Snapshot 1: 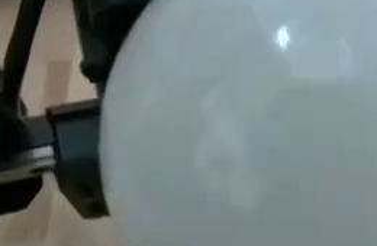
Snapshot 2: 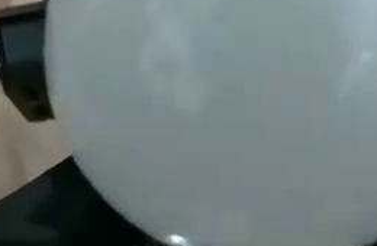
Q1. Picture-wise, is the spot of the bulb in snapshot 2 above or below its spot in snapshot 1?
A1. above

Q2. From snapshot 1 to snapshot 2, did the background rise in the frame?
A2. yes

